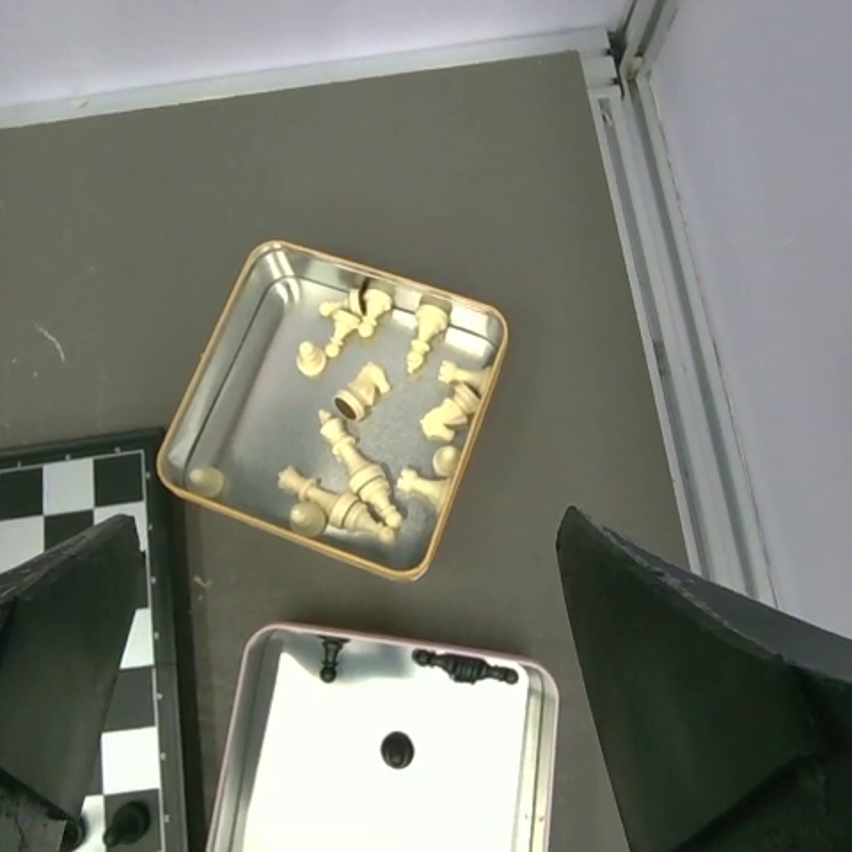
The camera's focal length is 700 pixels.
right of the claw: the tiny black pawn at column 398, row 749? Yes.
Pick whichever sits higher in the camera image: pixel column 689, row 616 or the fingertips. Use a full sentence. The fingertips are higher in the camera image.
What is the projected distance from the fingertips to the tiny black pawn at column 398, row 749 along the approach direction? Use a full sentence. In the gripper's forward direction, the gap from the tips to the tiny black pawn at column 398, row 749 measures 1.7 in.
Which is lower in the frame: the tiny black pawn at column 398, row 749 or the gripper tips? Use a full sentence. In the frame, the tiny black pawn at column 398, row 749 appears lower than the gripper tips.
